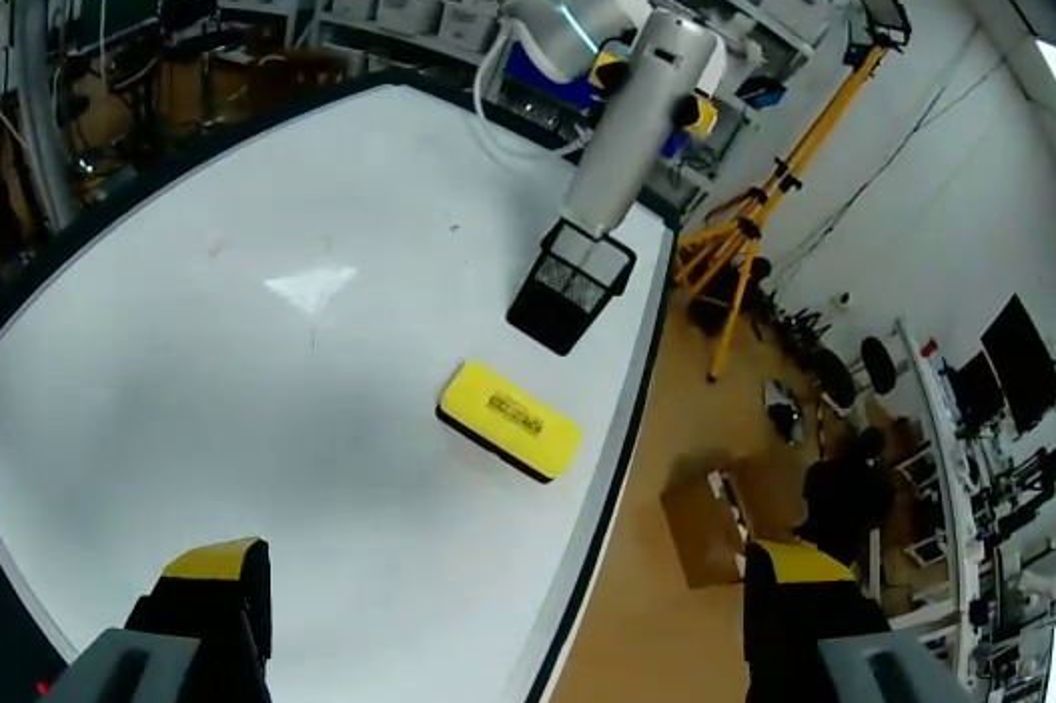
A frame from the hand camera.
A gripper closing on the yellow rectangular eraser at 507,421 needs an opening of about 55mm.
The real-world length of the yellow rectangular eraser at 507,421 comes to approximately 110mm.
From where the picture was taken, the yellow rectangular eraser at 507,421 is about 317mm away.
